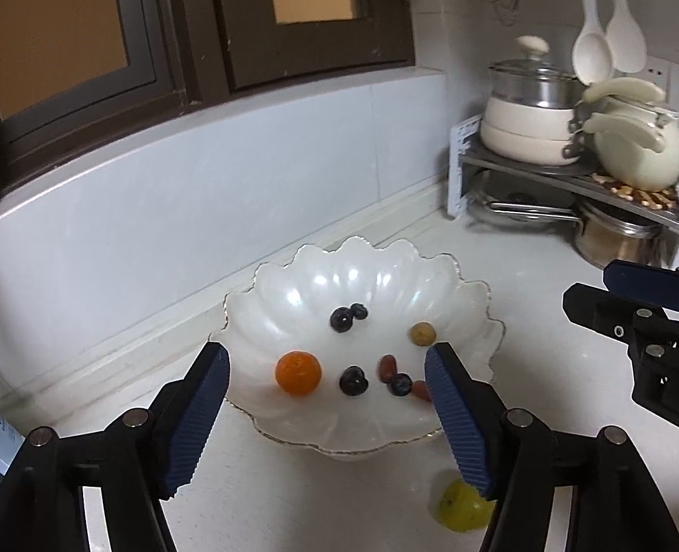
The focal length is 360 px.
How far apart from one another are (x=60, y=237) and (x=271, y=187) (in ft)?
0.802

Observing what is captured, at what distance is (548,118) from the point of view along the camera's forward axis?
39.3 centimetres

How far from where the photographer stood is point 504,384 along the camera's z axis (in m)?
0.323

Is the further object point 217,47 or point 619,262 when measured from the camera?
point 217,47

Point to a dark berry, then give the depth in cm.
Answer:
(351, 379), 32.1 cm

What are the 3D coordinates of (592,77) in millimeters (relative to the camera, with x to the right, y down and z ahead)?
(367, -275, 353)

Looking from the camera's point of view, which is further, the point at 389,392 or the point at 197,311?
the point at 197,311

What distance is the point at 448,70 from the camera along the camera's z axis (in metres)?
0.511

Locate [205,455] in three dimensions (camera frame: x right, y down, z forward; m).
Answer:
(-0.125, 0.173, 0.292)

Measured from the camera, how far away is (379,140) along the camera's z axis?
483 millimetres

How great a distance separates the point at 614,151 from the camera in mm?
361

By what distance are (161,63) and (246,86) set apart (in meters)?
0.127

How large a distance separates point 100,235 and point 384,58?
0.488 metres

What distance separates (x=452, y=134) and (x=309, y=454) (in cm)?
46.1

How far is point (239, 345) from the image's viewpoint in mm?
351

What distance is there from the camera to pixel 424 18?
476mm

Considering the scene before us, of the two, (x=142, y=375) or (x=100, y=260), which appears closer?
(x=100, y=260)

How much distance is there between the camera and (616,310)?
111mm
